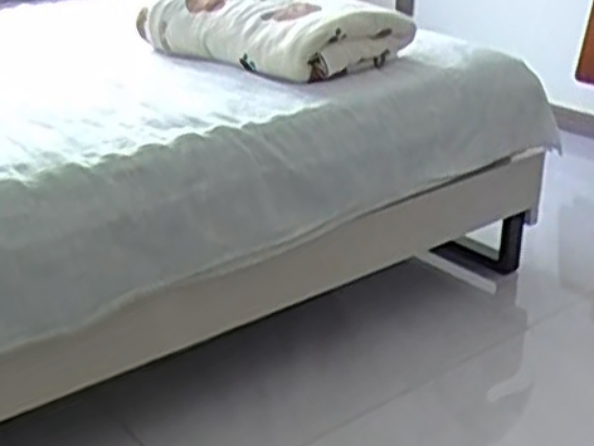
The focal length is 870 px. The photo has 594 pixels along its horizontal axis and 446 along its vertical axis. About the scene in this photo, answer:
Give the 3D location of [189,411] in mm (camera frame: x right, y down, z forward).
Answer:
(-185, 324, 1481)

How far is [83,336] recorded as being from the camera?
1.290 meters

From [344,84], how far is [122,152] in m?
0.493

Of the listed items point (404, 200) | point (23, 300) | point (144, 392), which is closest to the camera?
point (23, 300)

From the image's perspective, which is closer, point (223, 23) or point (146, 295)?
point (146, 295)

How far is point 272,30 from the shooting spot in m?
1.684

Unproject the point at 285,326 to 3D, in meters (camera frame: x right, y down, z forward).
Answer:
(-0.022, 0.191, 1.600)

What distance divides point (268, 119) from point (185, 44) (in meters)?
0.394

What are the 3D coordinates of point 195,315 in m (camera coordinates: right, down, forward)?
(-0.168, 0.154, 1.433)

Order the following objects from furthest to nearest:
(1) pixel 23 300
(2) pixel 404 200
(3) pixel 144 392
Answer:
(2) pixel 404 200, (3) pixel 144 392, (1) pixel 23 300

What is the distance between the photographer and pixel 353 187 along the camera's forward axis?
5.112 ft

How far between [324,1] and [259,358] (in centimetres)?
70.0

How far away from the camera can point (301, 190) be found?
58.68 inches

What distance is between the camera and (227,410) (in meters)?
1.489

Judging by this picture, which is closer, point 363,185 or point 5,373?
point 5,373

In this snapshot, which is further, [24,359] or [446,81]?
[446,81]

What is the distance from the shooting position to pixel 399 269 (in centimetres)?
177.4

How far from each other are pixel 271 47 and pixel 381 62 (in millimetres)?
242

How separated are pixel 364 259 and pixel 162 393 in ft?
1.554

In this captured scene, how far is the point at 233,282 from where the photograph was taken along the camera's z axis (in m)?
1.450

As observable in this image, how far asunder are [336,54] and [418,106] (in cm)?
18.4

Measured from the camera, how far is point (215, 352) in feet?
4.941

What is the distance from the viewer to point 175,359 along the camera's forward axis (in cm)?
146.9
